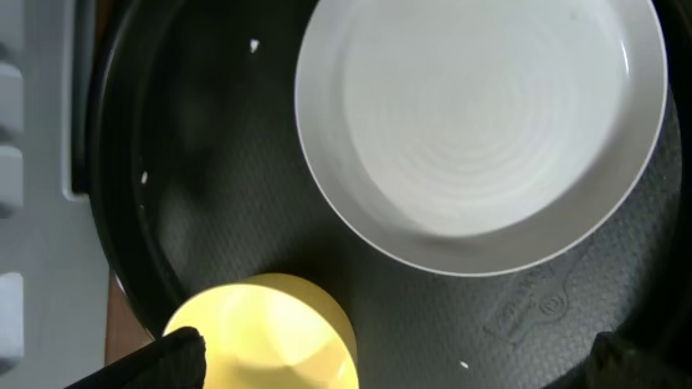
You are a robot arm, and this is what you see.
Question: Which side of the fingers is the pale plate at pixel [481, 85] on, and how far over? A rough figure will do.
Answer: I'd say 5 centimetres to the right.

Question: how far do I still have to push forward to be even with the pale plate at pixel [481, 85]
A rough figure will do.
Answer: The pale plate at pixel [481, 85]: 16 centimetres.

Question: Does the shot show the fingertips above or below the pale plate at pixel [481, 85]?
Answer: In the shot, the fingertips are below the pale plate at pixel [481, 85].

